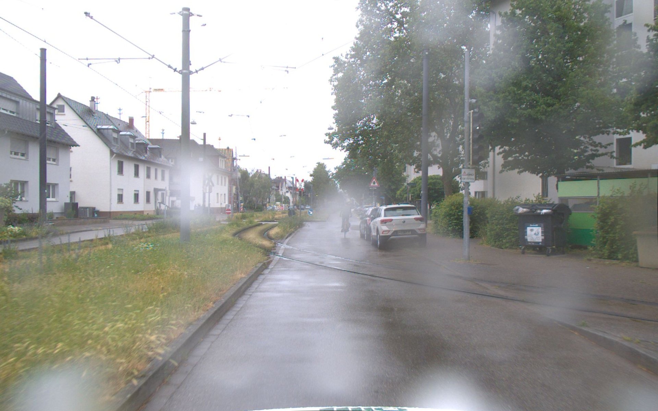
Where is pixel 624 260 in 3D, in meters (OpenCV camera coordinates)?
(7.21, 1.39, 13.75)

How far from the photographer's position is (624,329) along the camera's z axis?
21.3 feet

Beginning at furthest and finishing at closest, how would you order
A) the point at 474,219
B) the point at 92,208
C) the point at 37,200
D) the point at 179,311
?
the point at 92,208 > the point at 37,200 > the point at 474,219 > the point at 179,311

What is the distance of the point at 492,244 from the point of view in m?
19.7

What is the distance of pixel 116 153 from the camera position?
5418 centimetres

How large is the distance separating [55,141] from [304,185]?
23.1 m

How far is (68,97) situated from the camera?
54829 millimetres

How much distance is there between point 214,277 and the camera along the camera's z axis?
881 cm

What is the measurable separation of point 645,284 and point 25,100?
41.7 m

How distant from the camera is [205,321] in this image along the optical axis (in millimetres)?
6657

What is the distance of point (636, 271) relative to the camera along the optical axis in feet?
39.0

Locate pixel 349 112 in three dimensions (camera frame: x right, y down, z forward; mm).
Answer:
(1230, -6844, 44220)

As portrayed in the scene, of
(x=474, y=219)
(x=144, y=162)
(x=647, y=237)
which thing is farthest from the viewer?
(x=144, y=162)

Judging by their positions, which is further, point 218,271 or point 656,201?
point 656,201

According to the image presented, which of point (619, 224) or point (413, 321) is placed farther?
point (619, 224)

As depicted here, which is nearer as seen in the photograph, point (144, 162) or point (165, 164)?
point (144, 162)

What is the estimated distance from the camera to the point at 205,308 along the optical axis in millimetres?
7367

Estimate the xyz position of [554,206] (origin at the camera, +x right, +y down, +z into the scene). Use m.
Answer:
(6.28, 0.10, 15.81)

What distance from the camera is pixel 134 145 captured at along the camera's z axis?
62.6m

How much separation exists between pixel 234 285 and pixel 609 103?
45.3 ft

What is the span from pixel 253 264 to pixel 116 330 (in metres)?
7.80

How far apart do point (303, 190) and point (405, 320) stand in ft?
161

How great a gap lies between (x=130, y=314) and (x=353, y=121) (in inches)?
1516
